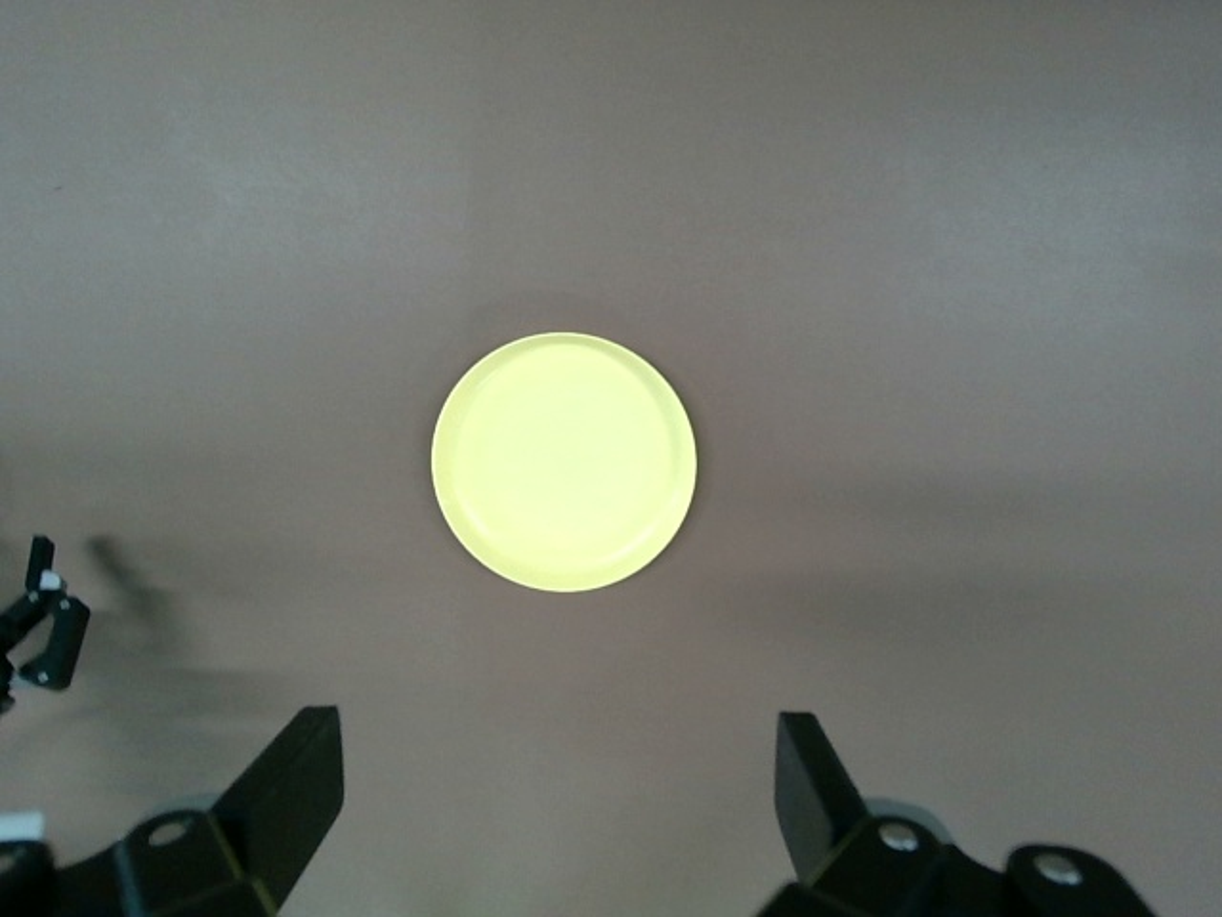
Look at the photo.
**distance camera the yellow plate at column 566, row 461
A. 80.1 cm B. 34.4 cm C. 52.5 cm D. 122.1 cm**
C

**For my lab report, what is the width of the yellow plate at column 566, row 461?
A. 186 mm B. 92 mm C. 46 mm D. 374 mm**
A

